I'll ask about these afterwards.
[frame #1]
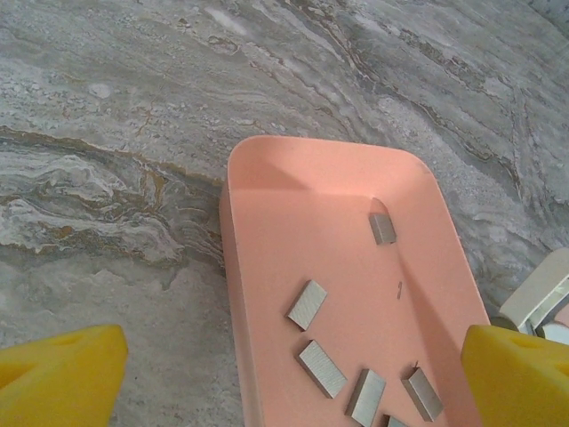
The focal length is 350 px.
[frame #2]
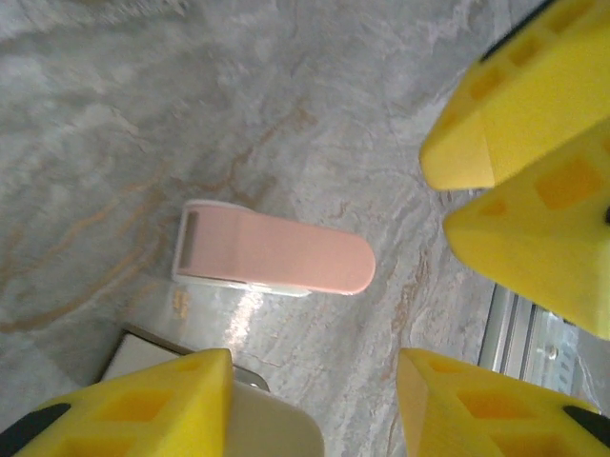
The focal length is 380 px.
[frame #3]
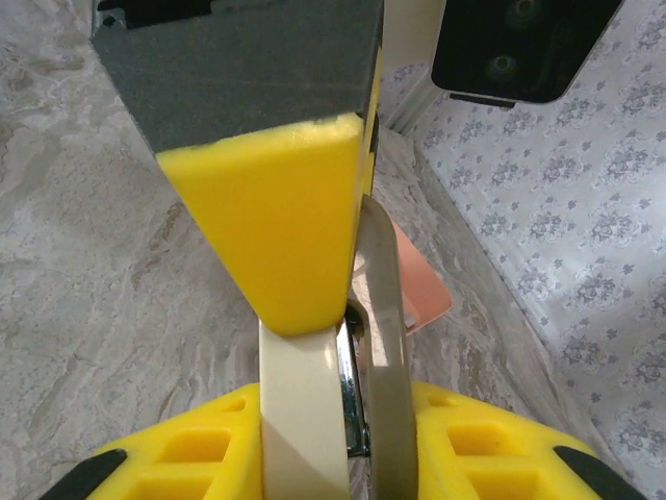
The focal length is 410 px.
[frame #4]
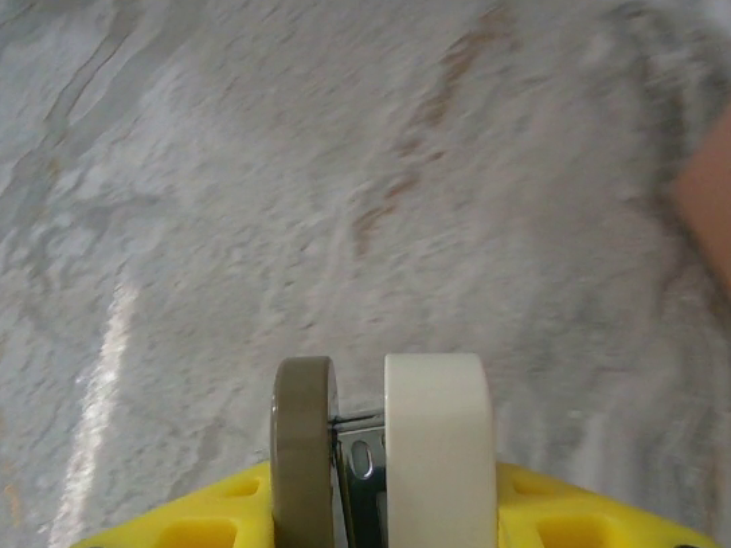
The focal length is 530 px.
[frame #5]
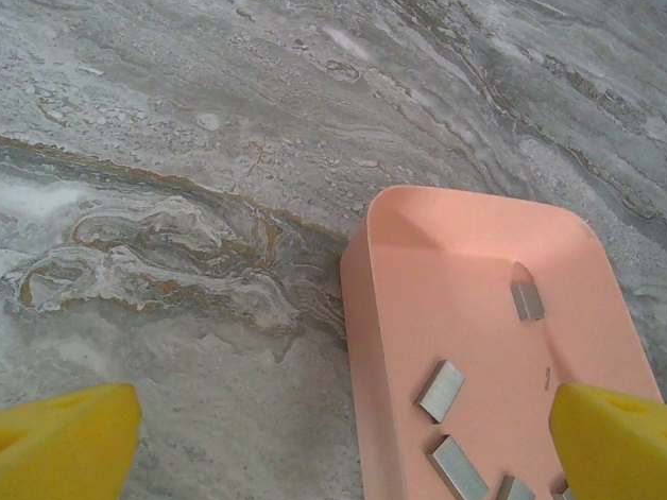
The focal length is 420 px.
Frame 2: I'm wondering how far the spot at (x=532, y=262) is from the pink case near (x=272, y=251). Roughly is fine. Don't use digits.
three inches

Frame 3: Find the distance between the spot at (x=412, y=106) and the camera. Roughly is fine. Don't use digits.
thirty-three inches

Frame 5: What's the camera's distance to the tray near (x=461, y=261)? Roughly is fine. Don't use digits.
nine inches

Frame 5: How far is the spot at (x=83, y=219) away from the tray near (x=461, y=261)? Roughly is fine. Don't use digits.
seven inches

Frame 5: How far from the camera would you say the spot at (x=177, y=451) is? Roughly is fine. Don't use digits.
six inches

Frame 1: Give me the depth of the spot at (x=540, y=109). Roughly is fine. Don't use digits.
seventeen inches

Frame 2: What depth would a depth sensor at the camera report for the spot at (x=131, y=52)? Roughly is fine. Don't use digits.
five inches

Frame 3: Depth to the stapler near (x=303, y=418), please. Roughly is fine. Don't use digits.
three inches

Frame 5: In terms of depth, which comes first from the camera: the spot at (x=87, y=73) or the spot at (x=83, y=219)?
the spot at (x=83, y=219)

